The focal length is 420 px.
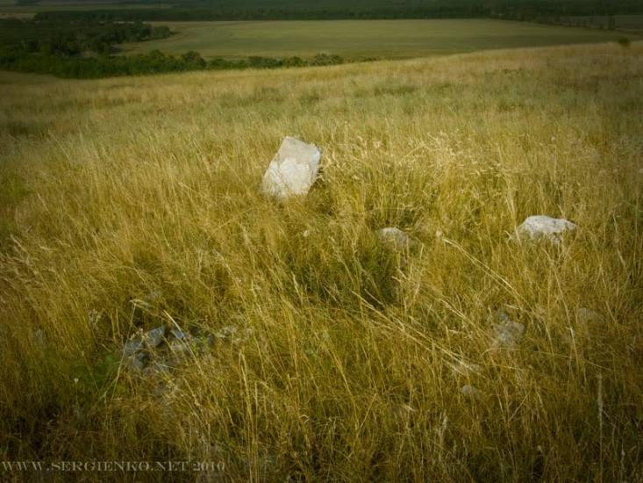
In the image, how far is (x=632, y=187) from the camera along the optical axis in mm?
3551

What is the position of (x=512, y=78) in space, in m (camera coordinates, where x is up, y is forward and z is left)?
(5.90, 15.20, -6.93)

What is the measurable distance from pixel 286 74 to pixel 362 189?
25.2 meters

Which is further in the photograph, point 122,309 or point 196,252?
point 196,252

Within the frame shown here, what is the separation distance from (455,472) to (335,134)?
6227mm

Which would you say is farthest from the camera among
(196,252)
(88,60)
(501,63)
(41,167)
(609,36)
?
(609,36)

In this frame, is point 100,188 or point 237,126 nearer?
point 100,188

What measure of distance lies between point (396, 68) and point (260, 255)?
79.0 feet

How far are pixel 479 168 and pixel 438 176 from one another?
588 millimetres

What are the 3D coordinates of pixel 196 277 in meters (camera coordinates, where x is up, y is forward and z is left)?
(-0.21, 2.52, 0.75)

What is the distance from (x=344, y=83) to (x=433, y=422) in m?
18.4

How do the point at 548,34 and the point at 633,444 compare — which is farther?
the point at 548,34

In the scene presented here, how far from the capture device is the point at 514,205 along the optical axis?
3.23 metres

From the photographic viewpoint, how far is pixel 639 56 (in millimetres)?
19406

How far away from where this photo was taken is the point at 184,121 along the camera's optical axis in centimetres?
1075

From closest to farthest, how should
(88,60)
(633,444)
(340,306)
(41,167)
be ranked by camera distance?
(633,444)
(340,306)
(41,167)
(88,60)

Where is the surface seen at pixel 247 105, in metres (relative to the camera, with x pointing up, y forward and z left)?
(4.64, 14.37, 2.53)

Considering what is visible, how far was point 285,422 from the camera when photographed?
155 cm

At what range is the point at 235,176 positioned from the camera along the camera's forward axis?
15.2ft

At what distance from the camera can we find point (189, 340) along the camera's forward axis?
2.03 m

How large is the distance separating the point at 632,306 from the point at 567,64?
19973 mm

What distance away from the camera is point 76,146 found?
7578 millimetres

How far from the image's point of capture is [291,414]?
1.55 meters
